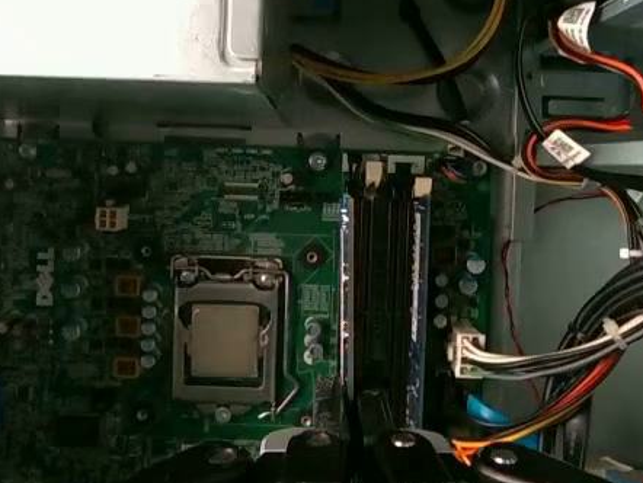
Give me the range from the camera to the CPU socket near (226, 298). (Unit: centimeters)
about 25.6 centimeters
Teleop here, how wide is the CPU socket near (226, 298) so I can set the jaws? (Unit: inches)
about 1.8 inches
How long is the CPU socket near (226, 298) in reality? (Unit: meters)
about 0.066 meters
